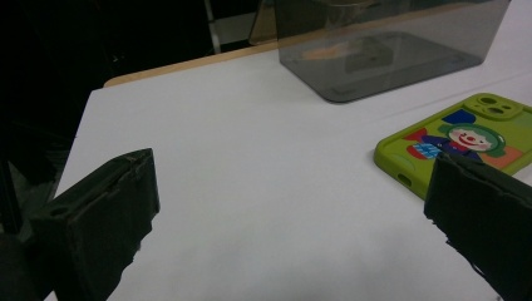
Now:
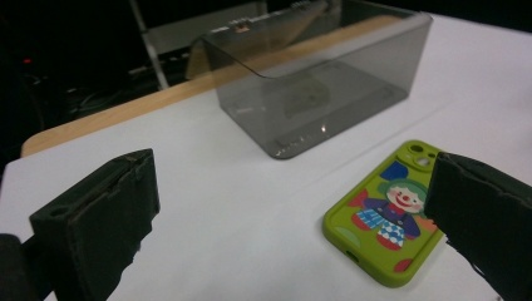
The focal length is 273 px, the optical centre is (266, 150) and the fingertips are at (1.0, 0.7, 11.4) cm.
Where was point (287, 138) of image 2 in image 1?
[345, 88]
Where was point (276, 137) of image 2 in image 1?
[333, 86]
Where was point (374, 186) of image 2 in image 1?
[435, 126]
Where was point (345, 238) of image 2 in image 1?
[399, 162]
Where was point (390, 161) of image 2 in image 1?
[455, 108]
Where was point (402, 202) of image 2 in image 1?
[465, 141]
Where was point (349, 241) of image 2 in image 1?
[403, 164]
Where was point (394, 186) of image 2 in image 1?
[458, 128]
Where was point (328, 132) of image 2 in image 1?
[388, 85]
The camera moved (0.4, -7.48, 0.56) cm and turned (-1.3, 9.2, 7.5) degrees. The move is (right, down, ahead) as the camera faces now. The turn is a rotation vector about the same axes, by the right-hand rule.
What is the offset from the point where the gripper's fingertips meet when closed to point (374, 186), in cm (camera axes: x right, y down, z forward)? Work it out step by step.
In image 1: (435, 126)
Lens distortion: small
Without the rotation = (435, 126) rotated by (1.3, -9.2, -7.5) degrees = (375, 104)
Disparity in y = 104 − 186 = -82 px
Pixels from centre = 104 − 150 = -46 px
Depth = (focal length × move down − pixels from centre × move ahead) / disparity = (273 × (-7.48) − (-46) × 0.56) / (-82) = (-2042.04 − (-25.76)) / (-82) = -2016.28 / (-82) = 24.6 cm
Right of the camera = (x − centre x) × depth / focal length = (374 − 266) × 24.6 / 273 = 9.7 cm
Down from the camera = (y − centre y) × depth / focal length = (186 − 150) × 24.6 / 273 = 3.2 cm
From the fingertips = (right, down, depth) − fingertips = (9.7, 3.2, 24.6) − (1.0, 0.7, 11.4) = (8.7, 2.5, 13.2) cm
Is that point where the fingertips would close? no
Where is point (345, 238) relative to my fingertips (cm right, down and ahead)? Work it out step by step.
In image 1: (399, 162)
Lens distortion: small
Without the rotation = (399, 162) rotated by (1.3, -9.2, -7.5) degrees = (348, 142)
Disparity in y = 142 − 238 = -96 px
Pixels from centre = 142 − 150 = -8 px
Depth = (focal length × move down − pixels from centre × move ahead) / disparity = (273 × (-7.48) − (-8) × 0.56) / (-96) = (-2042.04 − (-4.48)) / (-96) = -2037.56 / (-96) = 21.2 cm
Right of the camera = (x − centre x) × depth / focal length = (345 − 266) × 21.2 / 273 = 6.1 cm
Down from the camera = (y − centre y) × depth / focal length = (238 − 150) × 21.2 / 273 = 6.8 cm
From the fingertips = (right, down, depth) − fingertips = (6.1, 6.8, 21.2) − (1.0, 0.7, 11.4) = (5.1, 6.1, 9.8) cm
Is that point where the fingertips would close? no
